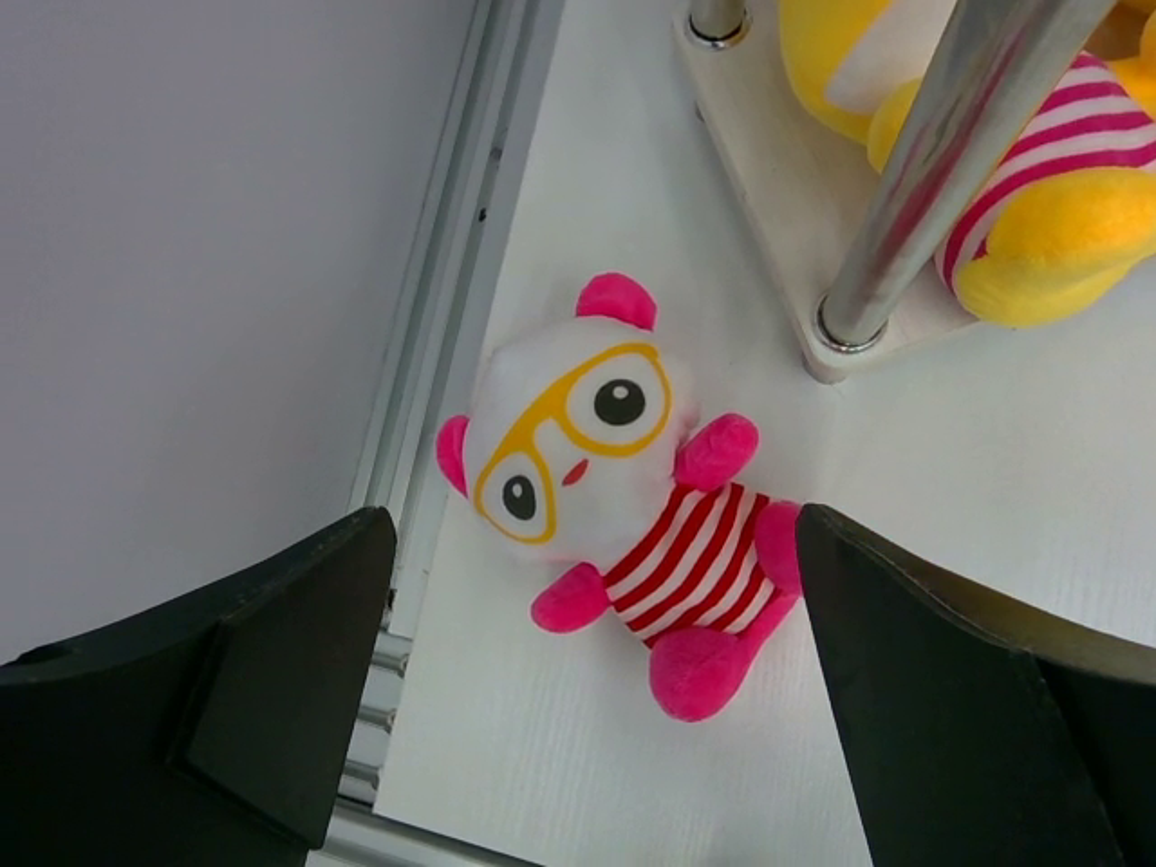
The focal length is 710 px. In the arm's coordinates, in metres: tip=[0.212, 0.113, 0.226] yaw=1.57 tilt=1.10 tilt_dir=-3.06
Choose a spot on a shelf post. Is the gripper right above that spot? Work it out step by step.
Shelf post: pixel (1005, 53)
Going straight down, the gripper lands at: (655, 559)
Offset right in the picture ≈ 0.082 m
Offset up in the picture ≈ 0.083 m
Picture right, in the arm's axes = (cos(yaw), sin(yaw)) = (cos(1.57), sin(1.57)) = (0.001, 1.000)
Picture up, in the arm's axes = (-sin(yaw), cos(yaw)) = (-1.000, 0.001)
Move = offset right × picture right + offset up × picture up = 0.082 × (0.001, 1.000) + 0.083 × (-1.000, 0.001) = (-0.083, 0.082) m
Goal = tip + move = (0.212, 0.113) + (-0.083, 0.082) = (0.129, 0.195) m
Distance to move = √((-0.083)² + 0.082²) = 0.117 m
Lined up (within 0.02 m)? 0.117 ≥ 0.02, so no
